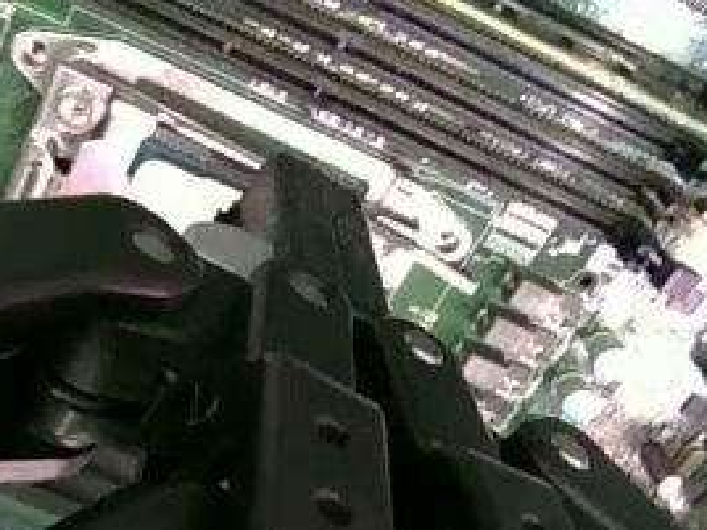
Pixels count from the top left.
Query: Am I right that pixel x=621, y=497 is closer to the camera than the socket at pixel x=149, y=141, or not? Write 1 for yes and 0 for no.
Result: 1
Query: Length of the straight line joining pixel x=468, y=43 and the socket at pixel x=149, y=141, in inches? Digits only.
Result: 2.6
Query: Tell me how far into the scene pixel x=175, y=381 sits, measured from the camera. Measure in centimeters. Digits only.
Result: 11.2
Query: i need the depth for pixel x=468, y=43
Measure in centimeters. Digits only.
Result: 20.7
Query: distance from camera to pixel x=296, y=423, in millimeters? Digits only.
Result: 92
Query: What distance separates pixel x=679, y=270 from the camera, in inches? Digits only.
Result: 8.4
